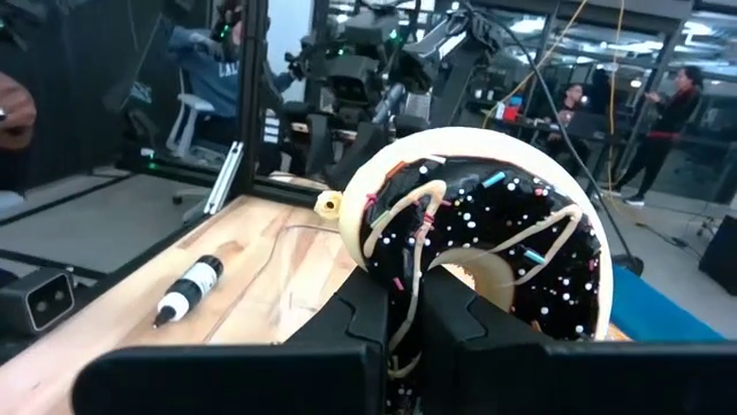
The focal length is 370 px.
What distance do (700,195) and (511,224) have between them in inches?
219.95

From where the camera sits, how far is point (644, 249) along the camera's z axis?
3199 mm

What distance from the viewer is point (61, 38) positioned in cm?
233.2

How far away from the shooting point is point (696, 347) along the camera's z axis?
0.035m

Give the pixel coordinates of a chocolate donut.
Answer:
(478, 254)

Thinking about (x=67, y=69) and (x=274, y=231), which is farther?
(x=67, y=69)

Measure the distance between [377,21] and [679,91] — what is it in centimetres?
489.2

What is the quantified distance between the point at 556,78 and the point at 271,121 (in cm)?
427.2

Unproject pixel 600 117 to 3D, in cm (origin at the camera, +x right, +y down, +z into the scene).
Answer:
(258.8, -96.4, 410.2)

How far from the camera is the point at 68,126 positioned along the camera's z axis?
8.271 feet

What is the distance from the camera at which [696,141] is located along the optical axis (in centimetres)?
403.6

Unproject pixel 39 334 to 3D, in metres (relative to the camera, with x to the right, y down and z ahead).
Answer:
(-0.309, 0.124, 0.348)

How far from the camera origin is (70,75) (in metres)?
2.443

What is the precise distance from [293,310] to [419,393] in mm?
392

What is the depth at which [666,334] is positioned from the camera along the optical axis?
0.485 meters

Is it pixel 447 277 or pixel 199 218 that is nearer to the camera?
pixel 447 277

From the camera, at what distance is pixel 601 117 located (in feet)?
13.452

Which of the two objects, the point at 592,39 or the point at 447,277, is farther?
the point at 592,39
